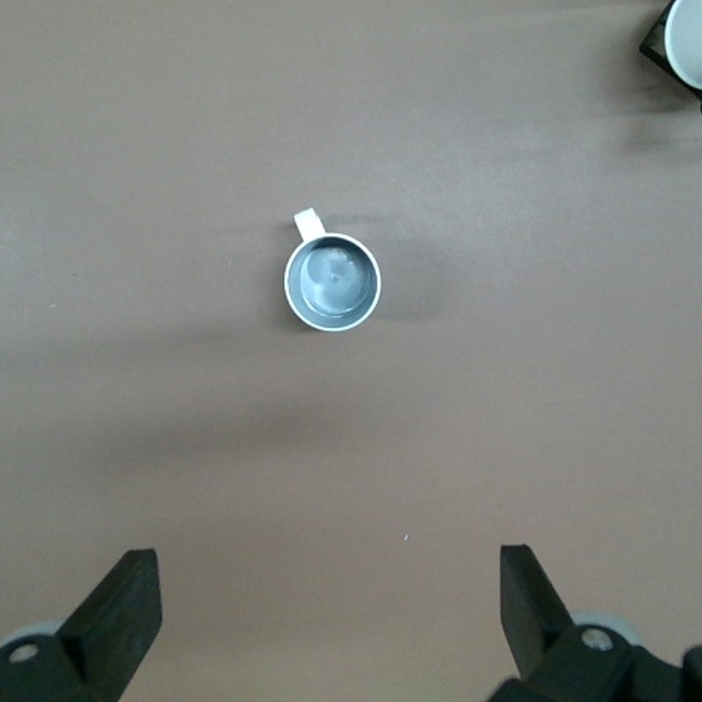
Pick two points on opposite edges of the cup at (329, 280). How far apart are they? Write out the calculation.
True size ≈ 9.0 cm
Endpoints: (292, 254), (371, 310)
Size in the image = √((371 − 292)² + (310 − 254)²) = 97 px
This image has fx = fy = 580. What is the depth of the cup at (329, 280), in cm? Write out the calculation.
Distance from the camera = focal length × true size ÷ size in the image = 580 × 9.0 ÷ 97 = 53.8 cm
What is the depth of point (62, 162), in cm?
55.6
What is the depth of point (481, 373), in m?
0.60
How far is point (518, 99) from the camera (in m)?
0.56
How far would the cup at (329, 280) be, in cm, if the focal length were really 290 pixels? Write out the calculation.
Distance from the camera = focal length × true size ÷ size in the image = 290 × 9.0 ÷ 97 = 26.9 cm
